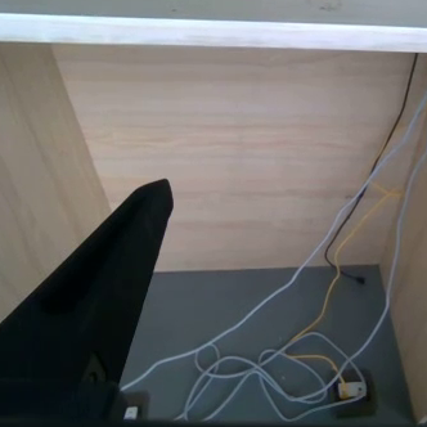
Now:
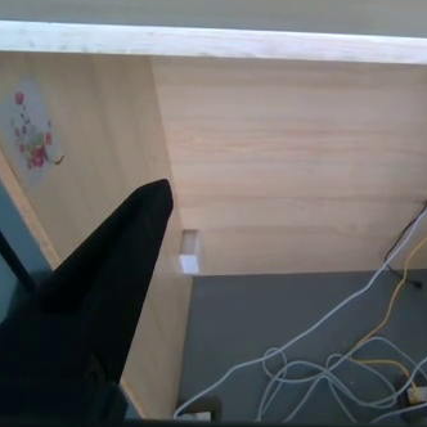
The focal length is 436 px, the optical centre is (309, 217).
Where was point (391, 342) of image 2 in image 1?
[327, 338]
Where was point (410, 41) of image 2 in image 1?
[99, 17]
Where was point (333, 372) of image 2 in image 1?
[264, 367]
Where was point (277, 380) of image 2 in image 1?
[207, 375]
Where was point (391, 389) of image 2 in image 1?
[322, 384]
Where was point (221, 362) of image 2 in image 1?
[154, 355]
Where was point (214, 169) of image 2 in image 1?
[136, 163]
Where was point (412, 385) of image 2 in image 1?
[340, 379]
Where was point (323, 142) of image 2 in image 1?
[241, 136]
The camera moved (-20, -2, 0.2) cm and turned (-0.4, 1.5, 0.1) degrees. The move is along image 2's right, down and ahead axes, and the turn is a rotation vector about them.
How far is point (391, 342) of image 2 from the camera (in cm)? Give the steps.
Same point in image 1: (327, 338)
Lens distortion: small
Without the rotation = (327, 338) rotated by (0.4, -1.5, -0.1) degrees = (316, 335)
Parallax in x = 316 - 391 = -75 px
Pixels from centre = 316 - 309 = 7 px
Depth = (focal length × move right - pixels from centre × move ahead) / parallax = (436 × (-20) - 7 × 0.2) / (-75) = (-8720 - 1.4) / (-75) = -8721.4 / (-75) = 116.3 cm
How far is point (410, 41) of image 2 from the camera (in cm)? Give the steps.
Same point in image 1: (99, 17)
Lens distortion: small
Without the rotation = (99, 17) rotated by (0.4, -1.5, -0.1) degrees = (84, 11)
Parallax in x = 84 - 410 = -326 px
Pixels from centre = 84 - 309 = -225 px
Depth = (focal length × move right - pixels from centre × move ahead) / parallax = (436 × (-20) - (-225) × 0.2) / (-326) = (-8720 - (-45)) / (-326) = -8675 / (-326) = 26.6 cm
